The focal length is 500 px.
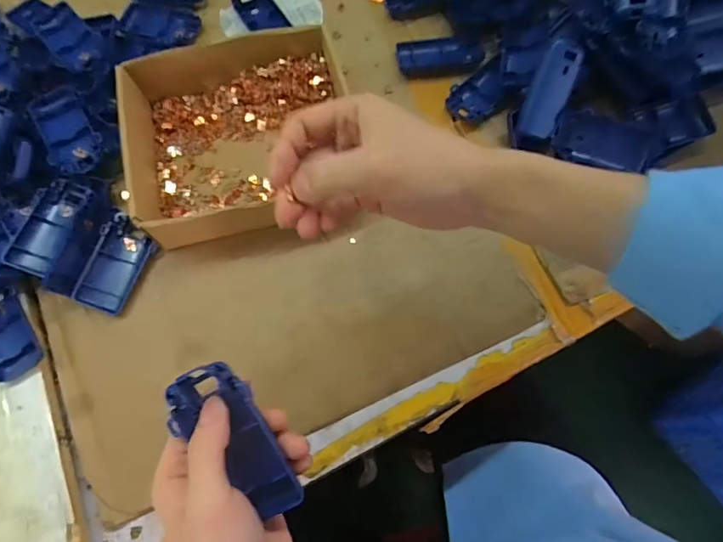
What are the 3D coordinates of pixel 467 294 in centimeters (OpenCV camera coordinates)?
(10.1, 2.2, 47.0)

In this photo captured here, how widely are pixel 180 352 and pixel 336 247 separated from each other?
17.8 cm

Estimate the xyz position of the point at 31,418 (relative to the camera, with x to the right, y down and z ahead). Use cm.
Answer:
(-29.1, 13.0, 44.7)

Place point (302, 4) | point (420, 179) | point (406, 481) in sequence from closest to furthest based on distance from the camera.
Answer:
point (420, 179) < point (302, 4) < point (406, 481)

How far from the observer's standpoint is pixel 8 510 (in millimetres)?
422

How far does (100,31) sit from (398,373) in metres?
0.471

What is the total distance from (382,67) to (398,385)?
0.342m

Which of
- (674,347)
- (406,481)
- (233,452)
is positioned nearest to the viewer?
(233,452)

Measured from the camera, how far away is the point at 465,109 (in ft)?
1.700

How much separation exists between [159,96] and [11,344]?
0.281 meters

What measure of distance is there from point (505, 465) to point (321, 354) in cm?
24.8

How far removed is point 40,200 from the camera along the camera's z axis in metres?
0.490

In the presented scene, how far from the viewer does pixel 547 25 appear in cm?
49.6

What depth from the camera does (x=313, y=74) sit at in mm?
521

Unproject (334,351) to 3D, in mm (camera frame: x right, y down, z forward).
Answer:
(-25, 74, 463)

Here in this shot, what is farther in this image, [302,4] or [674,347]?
[674,347]

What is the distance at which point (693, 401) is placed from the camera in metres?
1.047

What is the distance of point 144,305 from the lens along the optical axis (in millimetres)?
492

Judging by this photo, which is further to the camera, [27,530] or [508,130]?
[508,130]

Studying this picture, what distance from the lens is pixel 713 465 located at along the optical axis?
1.075 metres

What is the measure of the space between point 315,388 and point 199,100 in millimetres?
327

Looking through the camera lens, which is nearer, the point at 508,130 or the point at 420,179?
the point at 420,179

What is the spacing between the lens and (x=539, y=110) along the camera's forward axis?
0.486m
